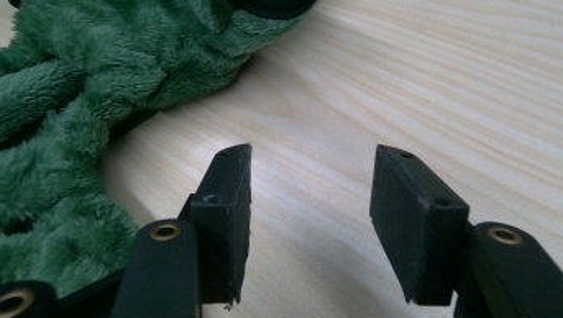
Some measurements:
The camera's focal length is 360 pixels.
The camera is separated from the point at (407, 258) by 8 cm.
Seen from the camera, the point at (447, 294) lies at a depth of 7 cm.
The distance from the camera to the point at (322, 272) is 13 cm.
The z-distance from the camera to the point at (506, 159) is 15 cm.
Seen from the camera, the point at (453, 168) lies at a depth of 15 cm.
